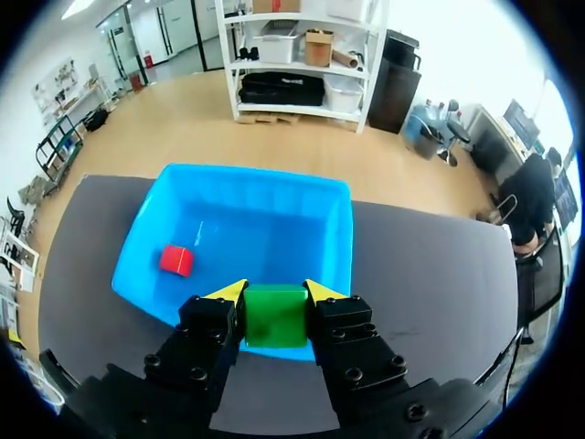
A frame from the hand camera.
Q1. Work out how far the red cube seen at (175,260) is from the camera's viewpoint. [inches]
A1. 7.5

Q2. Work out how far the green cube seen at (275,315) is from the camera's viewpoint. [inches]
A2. 3.5

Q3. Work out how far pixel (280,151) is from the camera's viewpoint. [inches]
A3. 53.8

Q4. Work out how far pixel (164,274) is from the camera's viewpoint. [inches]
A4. 8.3

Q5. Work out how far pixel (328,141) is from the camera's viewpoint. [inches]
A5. 56.1

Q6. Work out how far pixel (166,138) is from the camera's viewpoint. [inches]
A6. 59.8

